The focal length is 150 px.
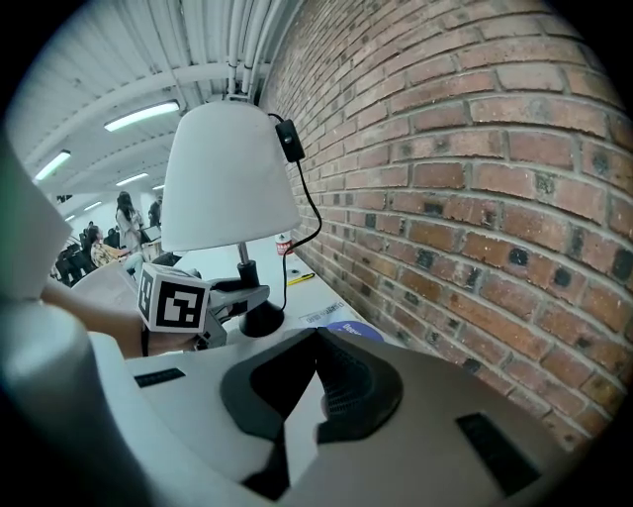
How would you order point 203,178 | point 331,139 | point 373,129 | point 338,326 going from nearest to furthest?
point 203,178, point 338,326, point 373,129, point 331,139

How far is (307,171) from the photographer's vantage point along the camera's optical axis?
0.703 m

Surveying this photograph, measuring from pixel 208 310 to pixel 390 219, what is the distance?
1.324 ft

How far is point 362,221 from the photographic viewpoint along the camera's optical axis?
0.437 metres

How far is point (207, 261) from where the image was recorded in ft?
2.035

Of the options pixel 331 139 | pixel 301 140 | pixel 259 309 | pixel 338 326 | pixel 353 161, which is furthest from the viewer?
pixel 301 140

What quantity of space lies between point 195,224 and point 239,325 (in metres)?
0.246

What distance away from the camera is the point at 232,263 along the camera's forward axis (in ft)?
1.932

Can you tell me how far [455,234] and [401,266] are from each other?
0.499 ft

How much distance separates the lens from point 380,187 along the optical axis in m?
0.350

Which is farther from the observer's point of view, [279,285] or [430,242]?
[279,285]

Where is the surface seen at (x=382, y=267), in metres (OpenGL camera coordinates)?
(0.183, -0.042, -0.402)

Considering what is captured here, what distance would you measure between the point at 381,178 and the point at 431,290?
0.292m

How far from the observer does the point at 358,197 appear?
1.417 ft

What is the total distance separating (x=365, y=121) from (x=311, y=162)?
371 millimetres

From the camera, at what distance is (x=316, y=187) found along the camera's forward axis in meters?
0.656

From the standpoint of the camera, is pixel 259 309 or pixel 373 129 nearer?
pixel 259 309

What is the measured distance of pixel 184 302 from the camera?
0.434 ft

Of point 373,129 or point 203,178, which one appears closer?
point 203,178

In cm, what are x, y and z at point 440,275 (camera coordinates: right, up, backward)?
(25.1, -4.7, -25.3)

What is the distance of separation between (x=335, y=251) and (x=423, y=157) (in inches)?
17.52

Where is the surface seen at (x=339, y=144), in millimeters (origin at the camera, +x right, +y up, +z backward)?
(76, 371, -441)

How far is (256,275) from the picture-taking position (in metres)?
0.255
